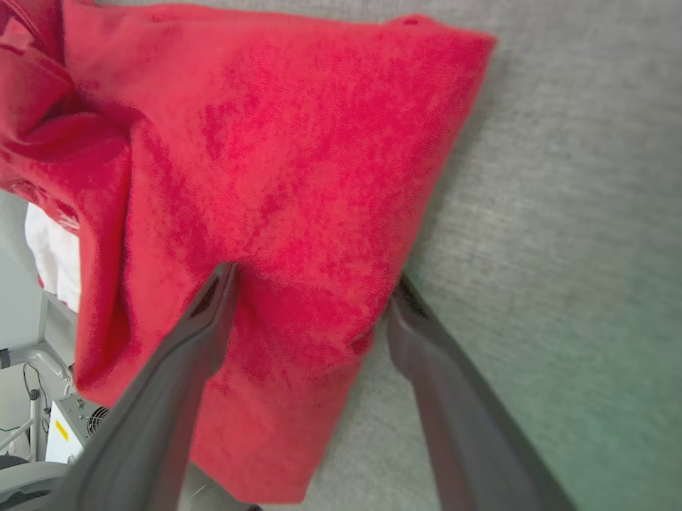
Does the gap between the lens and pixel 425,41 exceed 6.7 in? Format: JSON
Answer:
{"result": false}
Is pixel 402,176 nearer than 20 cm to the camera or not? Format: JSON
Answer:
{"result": true}
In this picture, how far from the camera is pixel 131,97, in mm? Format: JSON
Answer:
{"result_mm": 118}
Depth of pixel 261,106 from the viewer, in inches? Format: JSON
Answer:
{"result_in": 3.9}
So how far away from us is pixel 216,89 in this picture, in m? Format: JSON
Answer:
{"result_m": 0.102}
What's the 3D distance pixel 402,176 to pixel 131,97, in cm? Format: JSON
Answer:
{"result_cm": 10.4}
